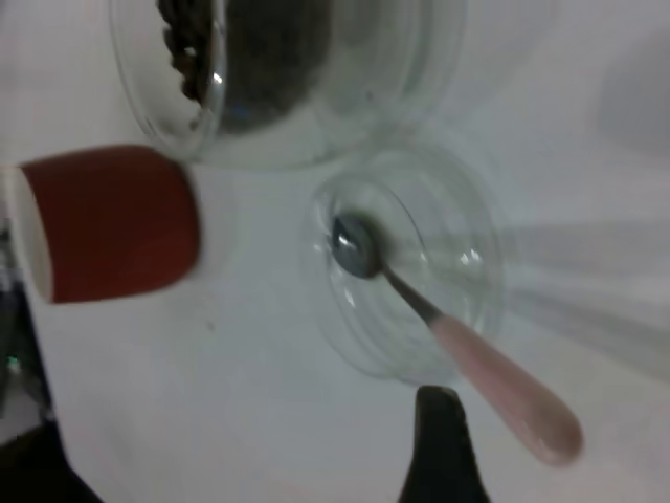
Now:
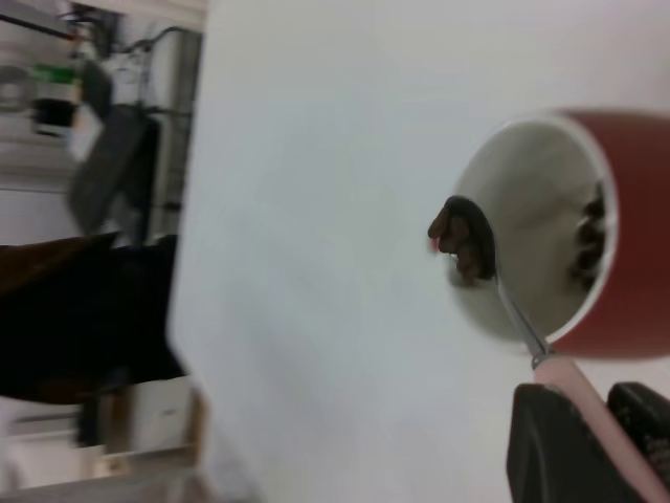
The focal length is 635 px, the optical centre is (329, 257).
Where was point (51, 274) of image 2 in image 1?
out of view
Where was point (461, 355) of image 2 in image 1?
[151, 348]
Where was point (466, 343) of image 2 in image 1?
[150, 338]
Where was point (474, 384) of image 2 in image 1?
[160, 363]
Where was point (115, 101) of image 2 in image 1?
[2, 291]
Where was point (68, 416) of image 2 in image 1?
out of view
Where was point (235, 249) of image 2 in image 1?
[62, 359]
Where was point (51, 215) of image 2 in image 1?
out of view
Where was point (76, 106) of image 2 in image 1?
out of view
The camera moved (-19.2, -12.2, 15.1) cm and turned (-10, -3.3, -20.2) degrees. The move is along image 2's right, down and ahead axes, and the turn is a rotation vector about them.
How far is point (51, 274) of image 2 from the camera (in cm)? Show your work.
In image 1: out of view, so can't triangulate
Depth by eye ~ 225.4 cm
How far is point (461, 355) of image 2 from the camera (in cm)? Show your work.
In image 1: (151, 348)
Lens distortion: small
Without the rotation = (151, 348) rotated by (10, 3.3, 20.2) degrees = (189, 179)
Disparity in x = 189 - 461 = -272 px
Pixels from centre = 189 - 329 = -140 px
Depth = (focal length * move right - pixels from centre * move ahead) / disparity = (635 * (-19.2) - (-140) * 15.1) / (-272) = (-12192 - (-2114)) / (-272) = -10078 / (-272) = 37.1 cm
